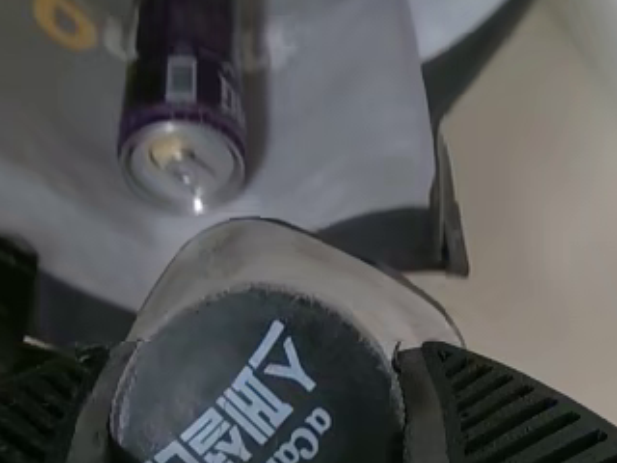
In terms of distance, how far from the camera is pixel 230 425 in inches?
3.70

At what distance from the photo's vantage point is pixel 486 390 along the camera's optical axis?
0.332 feet

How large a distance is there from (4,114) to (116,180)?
55 millimetres

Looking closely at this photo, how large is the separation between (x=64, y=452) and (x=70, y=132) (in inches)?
11.64

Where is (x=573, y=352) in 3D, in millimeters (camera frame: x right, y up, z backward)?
(146, -67, -411)

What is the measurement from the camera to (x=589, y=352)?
0.411 metres

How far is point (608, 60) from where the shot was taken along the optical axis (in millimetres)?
484

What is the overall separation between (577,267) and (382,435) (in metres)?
0.369

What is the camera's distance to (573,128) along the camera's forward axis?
47.3 cm

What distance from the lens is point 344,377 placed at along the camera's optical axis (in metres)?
0.094

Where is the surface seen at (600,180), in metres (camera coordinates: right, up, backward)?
(0.177, 0.030, -0.460)

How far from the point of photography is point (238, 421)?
9.4 cm

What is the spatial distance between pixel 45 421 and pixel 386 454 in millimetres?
44

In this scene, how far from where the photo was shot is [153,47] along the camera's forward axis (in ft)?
1.239

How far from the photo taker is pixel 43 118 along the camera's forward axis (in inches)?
14.08

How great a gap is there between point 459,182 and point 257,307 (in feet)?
1.201

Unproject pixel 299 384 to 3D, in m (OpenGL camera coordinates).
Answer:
(-0.001, -0.019, -0.094)

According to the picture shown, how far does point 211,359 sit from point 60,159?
27.8 cm
